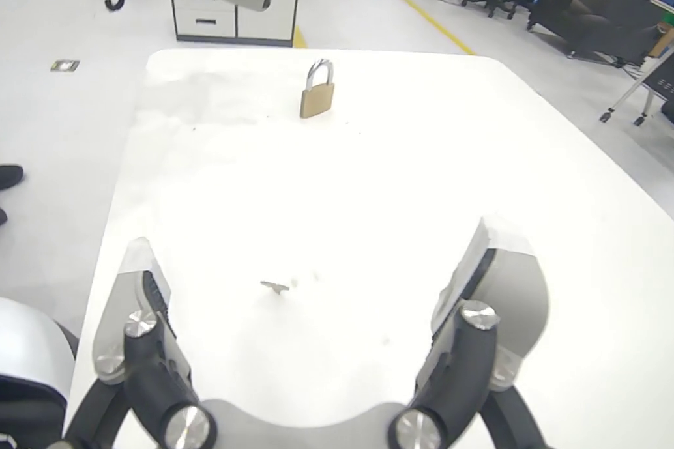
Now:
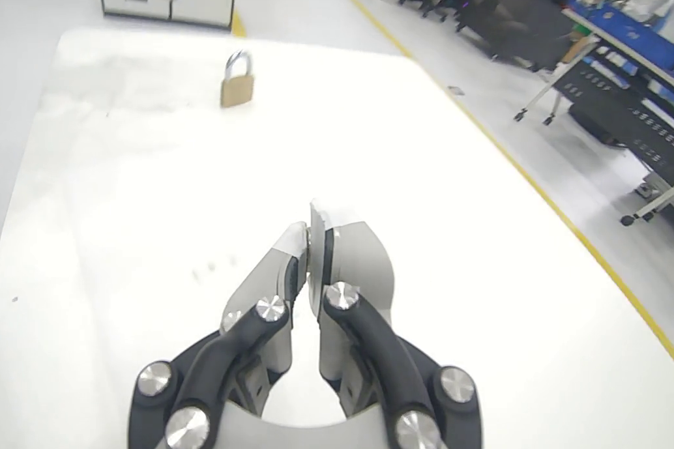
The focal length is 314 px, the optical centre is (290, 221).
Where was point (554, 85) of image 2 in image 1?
[645, 81]
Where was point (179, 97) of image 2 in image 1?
[259, 109]
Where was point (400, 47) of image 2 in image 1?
[466, 49]
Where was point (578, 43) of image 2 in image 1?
[667, 35]
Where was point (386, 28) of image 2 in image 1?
[450, 30]
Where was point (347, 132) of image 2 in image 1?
[432, 138]
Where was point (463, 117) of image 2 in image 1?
[559, 118]
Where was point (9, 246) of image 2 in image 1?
[109, 254]
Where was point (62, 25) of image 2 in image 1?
[137, 50]
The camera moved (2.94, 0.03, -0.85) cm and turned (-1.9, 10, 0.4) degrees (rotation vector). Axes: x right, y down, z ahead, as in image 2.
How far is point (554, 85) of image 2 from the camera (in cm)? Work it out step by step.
Same point in image 1: (645, 81)
Lens distortion: too large to triangulate
Depth by eye ~ 202.3 cm
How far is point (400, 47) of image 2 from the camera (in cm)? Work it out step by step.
Same point in image 1: (466, 49)
Lens distortion: small
Without the rotation = (466, 49) rotated by (1.9, -10, -0.4) degrees = (401, 48)
Parallax in x = 401 - 400 = 1 px, too small to triangulate
Depth by eye ~ 257.0 cm
